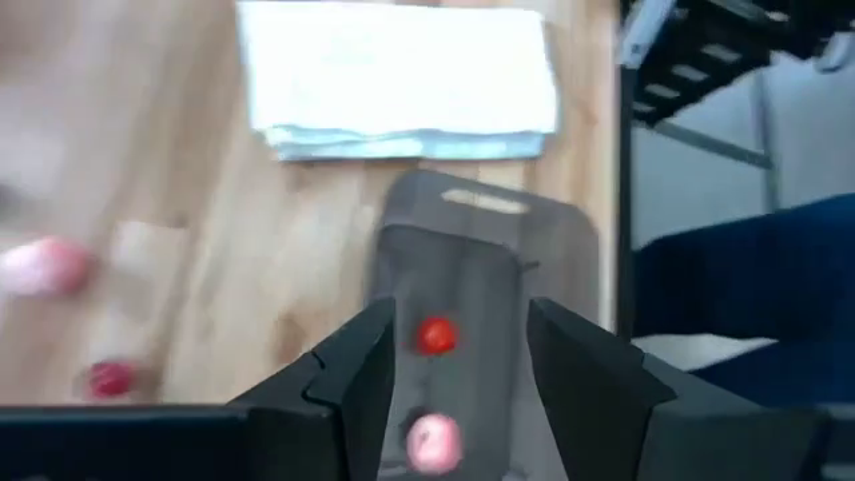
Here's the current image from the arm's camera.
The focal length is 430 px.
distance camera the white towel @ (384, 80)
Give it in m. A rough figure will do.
approx. 0.33 m
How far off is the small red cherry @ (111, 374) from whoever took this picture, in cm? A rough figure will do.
approx. 23 cm
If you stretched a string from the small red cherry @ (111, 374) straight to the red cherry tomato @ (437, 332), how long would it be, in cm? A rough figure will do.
approx. 19 cm
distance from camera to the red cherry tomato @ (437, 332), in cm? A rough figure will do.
approx. 29 cm
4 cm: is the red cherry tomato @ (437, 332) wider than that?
nope
